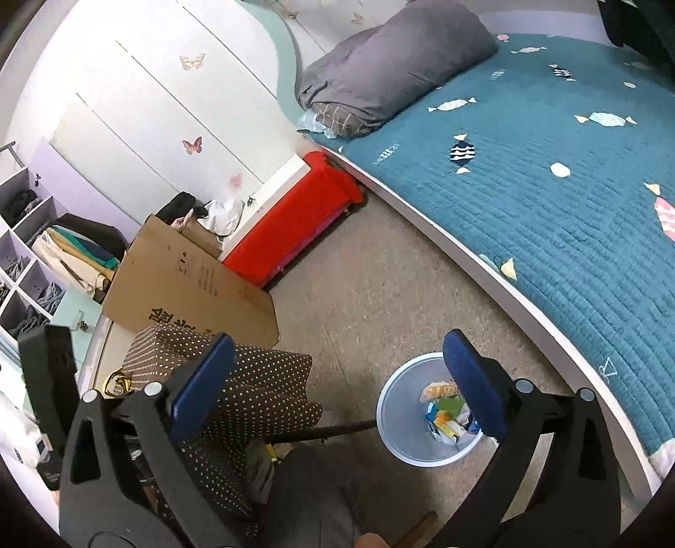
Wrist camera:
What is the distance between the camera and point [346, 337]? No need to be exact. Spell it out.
one hundred one centimetres
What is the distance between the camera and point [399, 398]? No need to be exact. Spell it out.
fifty-five centimetres
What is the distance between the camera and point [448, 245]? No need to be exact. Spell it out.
fifty-three centimetres
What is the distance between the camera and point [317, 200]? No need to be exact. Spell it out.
one hundred twenty-nine centimetres
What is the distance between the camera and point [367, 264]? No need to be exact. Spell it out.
one hundred sixteen centimetres
